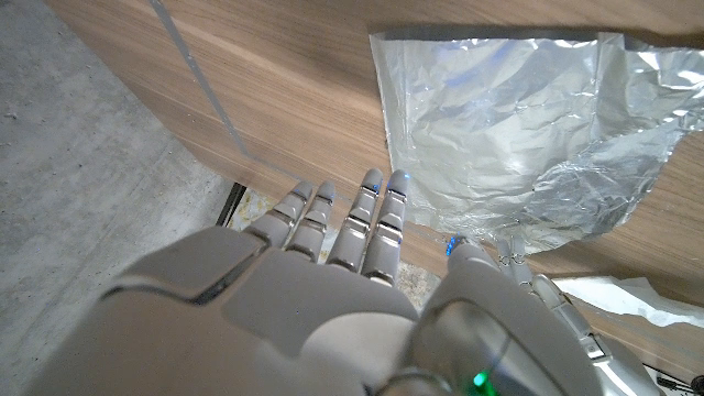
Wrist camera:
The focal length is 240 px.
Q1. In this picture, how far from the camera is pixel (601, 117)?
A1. Roughly 6.4in

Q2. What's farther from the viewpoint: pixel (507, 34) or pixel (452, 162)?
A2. Pixel (452, 162)

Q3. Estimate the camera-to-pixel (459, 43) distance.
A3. Roughly 6.2in

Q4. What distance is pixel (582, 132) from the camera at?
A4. Roughly 6.9in

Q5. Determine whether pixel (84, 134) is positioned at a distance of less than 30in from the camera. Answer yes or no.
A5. Yes

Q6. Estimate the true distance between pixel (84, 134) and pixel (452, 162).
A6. Roughly 23.3in

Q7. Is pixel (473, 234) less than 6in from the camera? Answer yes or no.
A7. No

